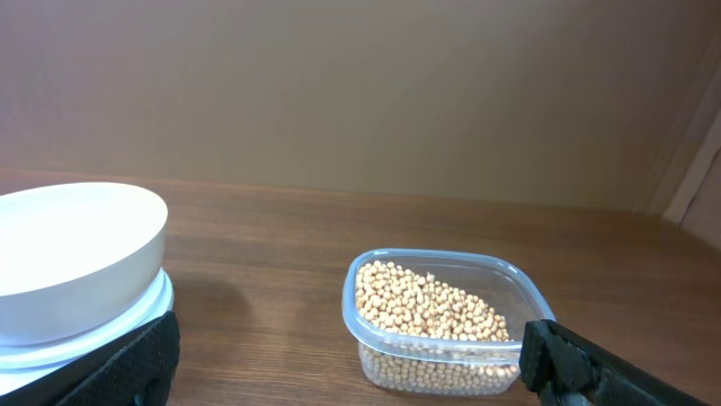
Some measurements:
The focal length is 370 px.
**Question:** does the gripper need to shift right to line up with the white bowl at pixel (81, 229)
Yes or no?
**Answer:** No.

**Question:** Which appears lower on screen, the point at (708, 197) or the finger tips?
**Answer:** The finger tips.

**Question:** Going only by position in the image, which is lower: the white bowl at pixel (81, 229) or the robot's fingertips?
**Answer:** The robot's fingertips.

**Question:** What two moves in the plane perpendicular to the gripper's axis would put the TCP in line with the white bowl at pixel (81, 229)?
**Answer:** 26.8 cm to the left / 9.8 cm down.

